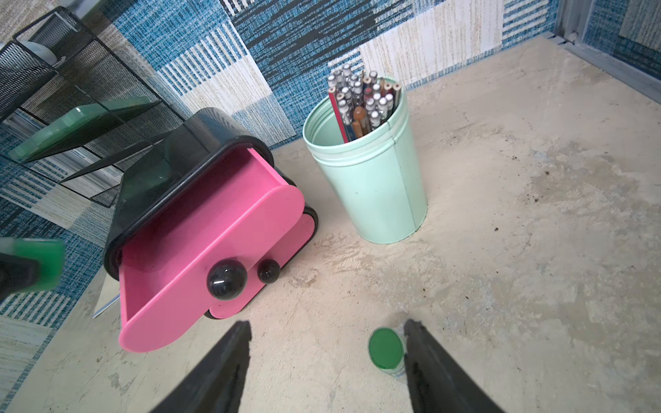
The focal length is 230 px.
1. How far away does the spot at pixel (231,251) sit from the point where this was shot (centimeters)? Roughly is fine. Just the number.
20
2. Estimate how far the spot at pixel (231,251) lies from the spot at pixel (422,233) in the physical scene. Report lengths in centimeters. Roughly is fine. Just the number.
22
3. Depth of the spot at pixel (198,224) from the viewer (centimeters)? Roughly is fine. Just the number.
28
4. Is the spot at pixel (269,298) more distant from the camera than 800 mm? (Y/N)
N
